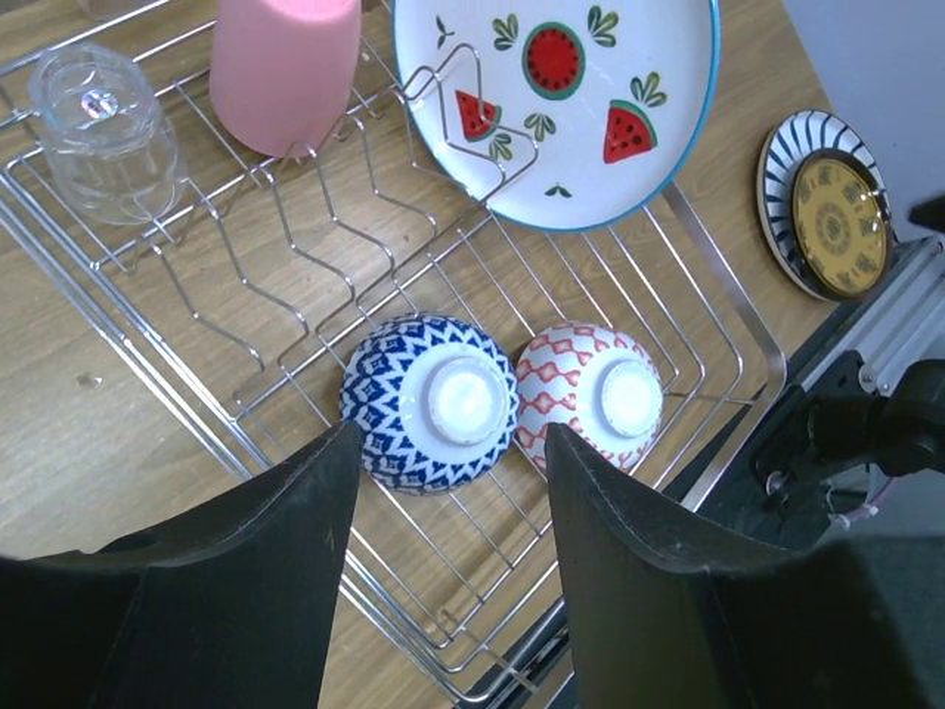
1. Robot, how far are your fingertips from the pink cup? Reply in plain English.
The pink cup lies roughly 22 centimeters from the fingertips.
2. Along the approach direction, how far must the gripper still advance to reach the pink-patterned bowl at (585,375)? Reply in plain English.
Measured along the approach axis, the fingertips are short of the pink-patterned bowl by 15 centimeters.
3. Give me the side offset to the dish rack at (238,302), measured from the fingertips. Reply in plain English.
Measured sideways from the fingers, the position of the dish rack is 14 centimeters to the left.
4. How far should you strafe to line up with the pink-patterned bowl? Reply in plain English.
The lateral move that lines the hand up with the pink-patterned bowl is 8 centimeters to the right.
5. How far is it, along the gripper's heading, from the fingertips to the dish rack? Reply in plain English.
The approach-axis offset between the TCP and the dish rack is 17 centimeters.
